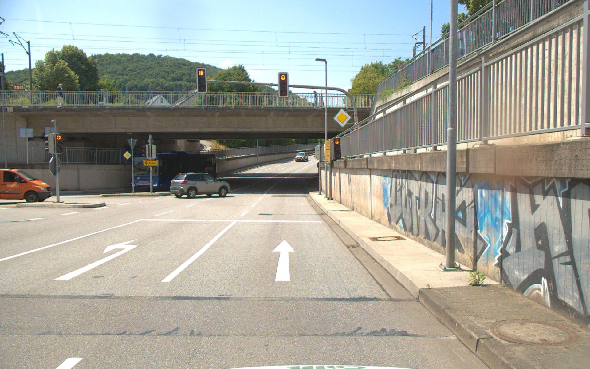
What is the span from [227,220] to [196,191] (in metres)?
15.6

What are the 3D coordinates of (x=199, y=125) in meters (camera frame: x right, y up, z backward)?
(-8.54, 4.53, -42.14)

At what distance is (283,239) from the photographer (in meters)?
12.4

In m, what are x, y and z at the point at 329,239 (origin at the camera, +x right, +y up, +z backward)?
(0.73, -1.36, -12.38)

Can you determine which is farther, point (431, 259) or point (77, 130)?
point (77, 130)

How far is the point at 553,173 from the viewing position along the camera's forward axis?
5.04 m

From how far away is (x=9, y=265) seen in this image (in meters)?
8.34

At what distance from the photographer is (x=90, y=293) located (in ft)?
21.1

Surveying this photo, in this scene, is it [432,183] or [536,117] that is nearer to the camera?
[536,117]

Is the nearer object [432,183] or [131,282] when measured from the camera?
[131,282]

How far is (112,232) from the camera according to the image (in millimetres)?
13582

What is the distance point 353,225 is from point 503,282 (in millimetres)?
7918

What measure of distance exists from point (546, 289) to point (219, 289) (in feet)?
13.3

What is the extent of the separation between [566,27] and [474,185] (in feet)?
9.46

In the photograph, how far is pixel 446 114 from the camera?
8866 mm

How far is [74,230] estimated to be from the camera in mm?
13720

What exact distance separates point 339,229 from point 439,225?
573 cm

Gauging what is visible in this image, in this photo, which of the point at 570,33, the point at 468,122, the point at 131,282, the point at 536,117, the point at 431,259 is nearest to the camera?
the point at 570,33

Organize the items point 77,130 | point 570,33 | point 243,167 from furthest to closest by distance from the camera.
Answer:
point 243,167
point 77,130
point 570,33

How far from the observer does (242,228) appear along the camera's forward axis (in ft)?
49.1

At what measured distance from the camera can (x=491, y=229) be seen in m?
6.85

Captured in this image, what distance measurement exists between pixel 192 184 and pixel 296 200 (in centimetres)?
696

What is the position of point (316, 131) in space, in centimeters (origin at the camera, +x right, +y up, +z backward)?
(145, 423, -4437)
